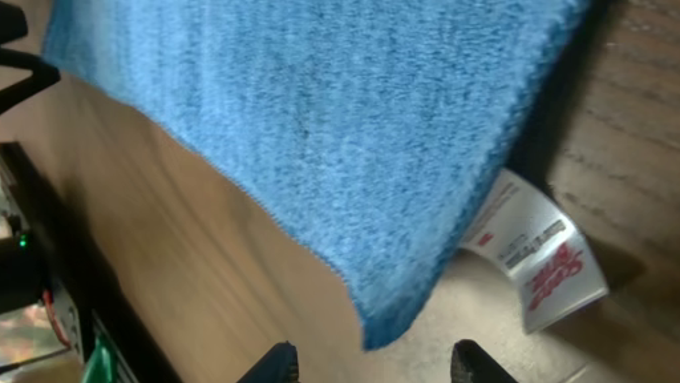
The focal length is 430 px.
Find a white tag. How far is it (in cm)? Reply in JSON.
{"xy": [522, 236], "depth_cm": 9.7}
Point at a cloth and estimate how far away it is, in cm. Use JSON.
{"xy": [344, 87], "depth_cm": 12.4}
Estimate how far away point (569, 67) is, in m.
0.084
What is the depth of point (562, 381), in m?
0.098
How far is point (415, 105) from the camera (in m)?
0.109
